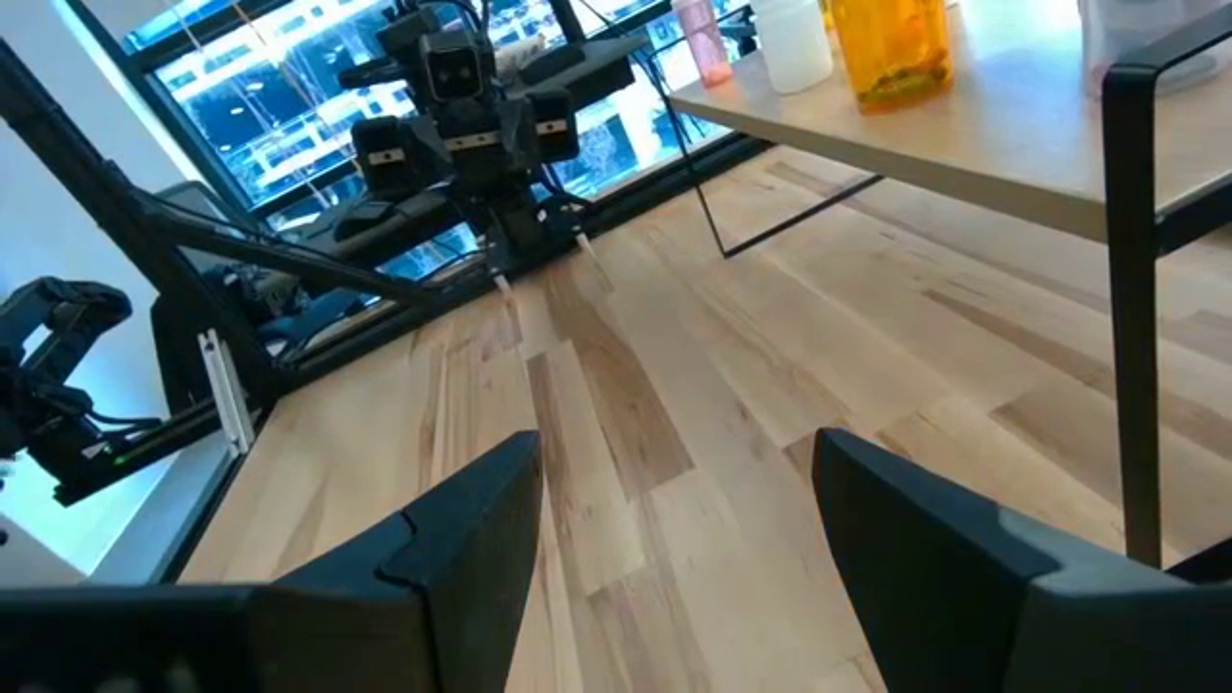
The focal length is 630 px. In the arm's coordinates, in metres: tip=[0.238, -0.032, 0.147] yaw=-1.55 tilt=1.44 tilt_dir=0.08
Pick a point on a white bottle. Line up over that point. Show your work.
White bottle: pixel (801, 51)
Going straight down, the gripper lands: below the image
Error right in the image ~ 0.093 m
Error up in the image ~ 0.273 m
Image right, in the arm's axes = (cos(yaw), sin(yaw)) = (cos(-1.55), sin(-1.55)) = (0.021, -1.000)
Image up, in the arm's axes = (-sin(yaw), cos(yaw)) = (1.000, 0.021)
Move = error right * image right + error up * image up = 0.093 * (0.021, -1.000) + 0.273 * (1.000, 0.021) = (0.275, -0.087) m
New position = tip + move = (0.238, -0.032) + (0.275, -0.087) = (0.513, -0.119) m
Distance to move = sqrt(0.275**2 + (-0.087)**2) = 0.288 m
Lined up already (within 0.02 m)? 0.288 >= 0.02, so no
